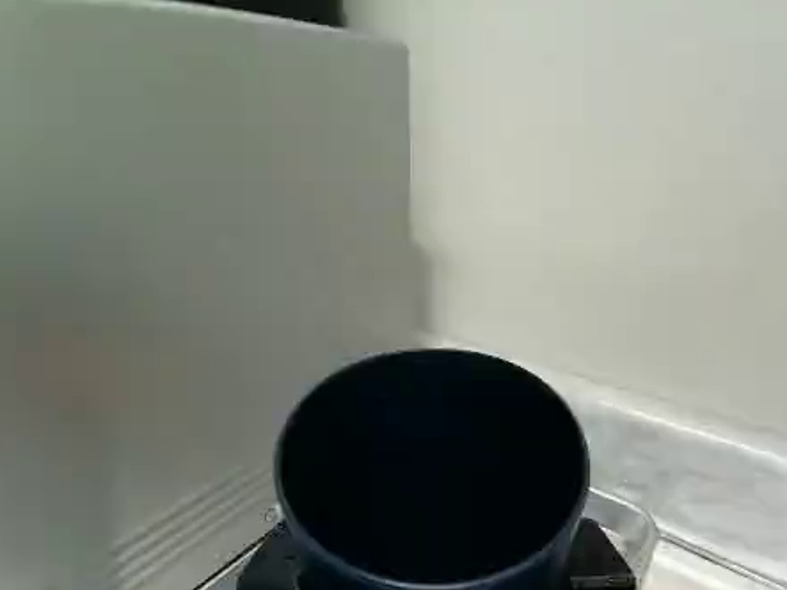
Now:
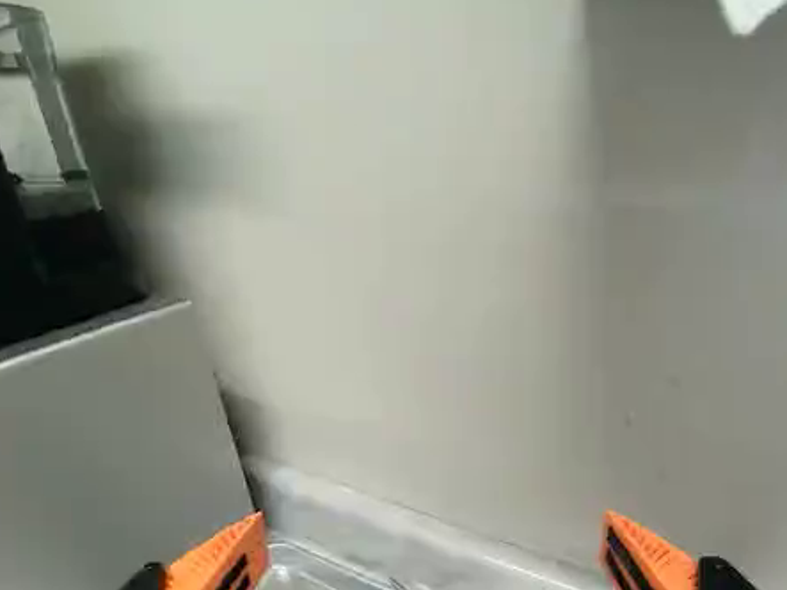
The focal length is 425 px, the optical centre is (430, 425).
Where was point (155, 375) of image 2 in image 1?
[353, 128]
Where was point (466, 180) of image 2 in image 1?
out of view
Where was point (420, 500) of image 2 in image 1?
[636, 372]
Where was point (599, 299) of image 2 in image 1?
out of view
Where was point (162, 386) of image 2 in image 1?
[357, 149]
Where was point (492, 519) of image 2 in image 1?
[756, 395]
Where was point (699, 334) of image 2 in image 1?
out of view
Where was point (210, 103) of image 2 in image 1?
out of view
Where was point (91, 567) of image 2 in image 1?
[255, 375]
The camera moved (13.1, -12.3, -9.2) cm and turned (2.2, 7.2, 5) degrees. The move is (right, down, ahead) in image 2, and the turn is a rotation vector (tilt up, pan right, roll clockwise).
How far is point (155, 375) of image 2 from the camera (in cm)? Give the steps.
Same point in image 1: (353, 128)
Lens distortion: small
Corrected for the turn = (353, 128) rotated by (-2.2, -7.2, -5) degrees = (274, 152)
Parallax in y = 152 − 375 = -223 px
Pixels from centre = 152 − 425 = -273 px
Depth = (focal length × move down − pixels from centre × move ahead) ÷ parallax = (425 × (-12.3) − (-273) × (-9.2)) ÷ (-223) = (-5227.5 − 2511.6) ÷ (-223) = -7739.1 ÷ (-223) = 34.7 cm
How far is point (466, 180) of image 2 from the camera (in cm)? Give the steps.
Same point in image 1: out of view, so can't triangulate
Depth ≈ 28.6 cm
